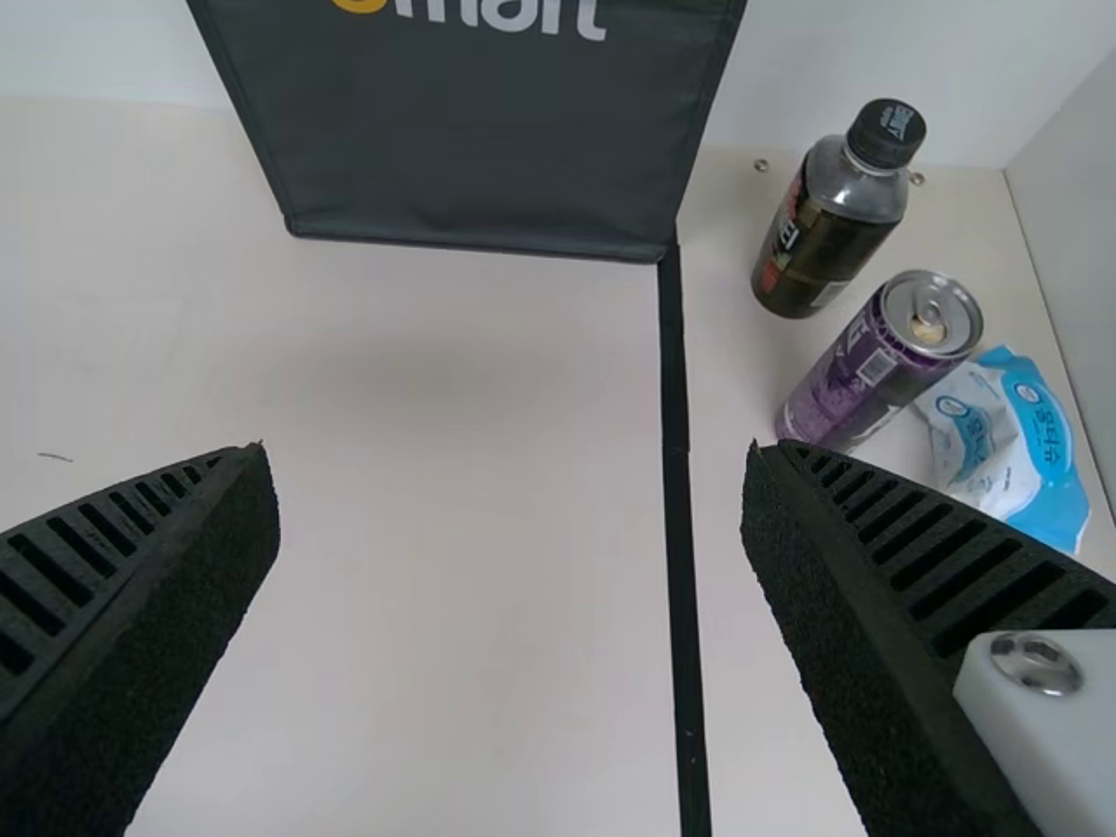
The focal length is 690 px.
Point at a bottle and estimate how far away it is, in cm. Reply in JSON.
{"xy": [834, 217], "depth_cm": 43.0}
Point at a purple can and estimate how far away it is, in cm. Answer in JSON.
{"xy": [871, 367], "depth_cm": 37.0}
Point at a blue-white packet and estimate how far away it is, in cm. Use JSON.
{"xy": [1013, 443], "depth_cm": 41.5}
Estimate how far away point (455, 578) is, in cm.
42.8
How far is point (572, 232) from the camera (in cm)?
52.7
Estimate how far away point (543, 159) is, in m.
0.46
